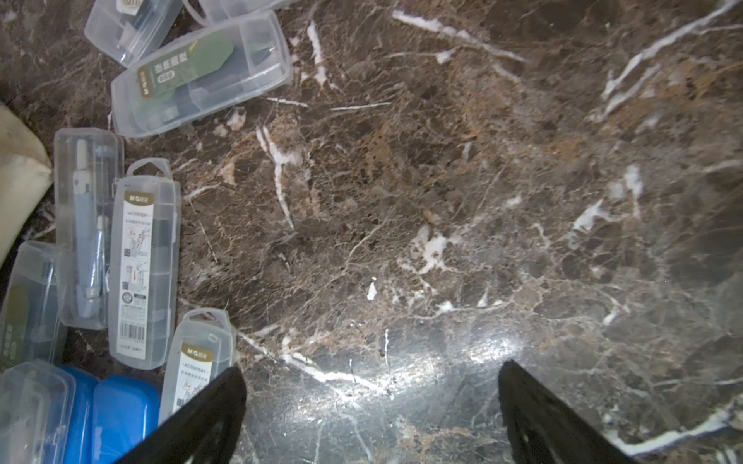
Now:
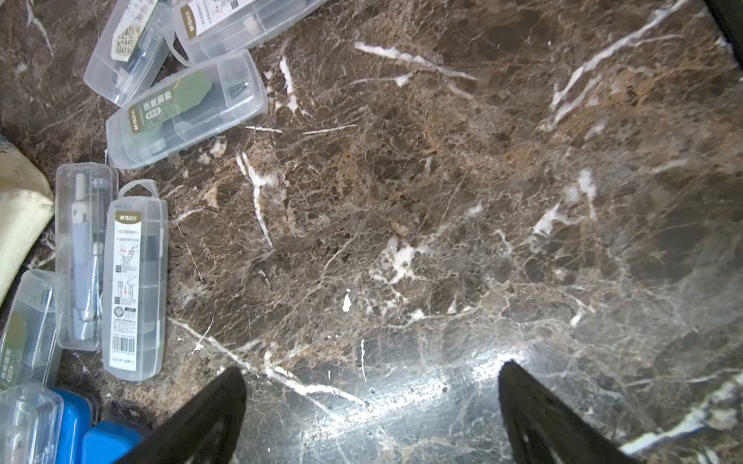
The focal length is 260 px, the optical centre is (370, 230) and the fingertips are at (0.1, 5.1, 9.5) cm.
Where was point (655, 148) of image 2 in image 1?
[709, 147]
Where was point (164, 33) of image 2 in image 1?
out of view
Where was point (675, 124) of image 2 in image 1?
[732, 122]
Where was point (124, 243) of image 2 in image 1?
[133, 226]
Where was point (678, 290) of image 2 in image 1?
[716, 293]
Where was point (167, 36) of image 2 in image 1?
out of view
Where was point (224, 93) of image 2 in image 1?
[247, 59]
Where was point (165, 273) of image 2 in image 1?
[177, 254]
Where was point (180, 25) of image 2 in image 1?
out of view
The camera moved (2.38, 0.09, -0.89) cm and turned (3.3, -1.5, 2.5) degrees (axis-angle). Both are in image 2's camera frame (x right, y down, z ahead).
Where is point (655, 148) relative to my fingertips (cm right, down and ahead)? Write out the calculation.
In image 1: (709, 147)
Lens distortion: small
Corrected for the turn = (709, 147) rotated by (-3.3, 1.5, -2.5) degrees = (718, 146)
Shift in x = 718 - 655 = 63 px
Pixels from centre = 718 - 370 = 348 px
Depth = (focal length * move right - pixels from centre * move ahead) / shift = (260 * 2.38 - 348 * (-0.89)) / 63 = (618.8 - (-309.72)) / 63 = 928.52 / 63 = 14.7 cm
Right of the camera ≈ 16.2 cm
Down from the camera ≈ -4.3 cm
From the fingertips = (right, down, depth) - fingertips = (16.2, -4.3, 14.7) - (0.1, 5.1, 9.5) = (16.1, -9.4, 5.2) cm
Is that point where the fingertips would close? no
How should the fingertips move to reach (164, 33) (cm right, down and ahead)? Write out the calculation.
In image 1: out of view, so can't triangulate
Depth ≈ 19.4 cm
Right of the camera ≈ -15.4 cm
Down from the camera ≈ -13.8 cm
From the fingertips = (right, down, depth) - fingertips = (-15.4, -13.8, 19.4) - (0.1, 5.1, 9.5) = (-15.5, -18.9, 9.9) cm
Is that point where the fingertips would close? no
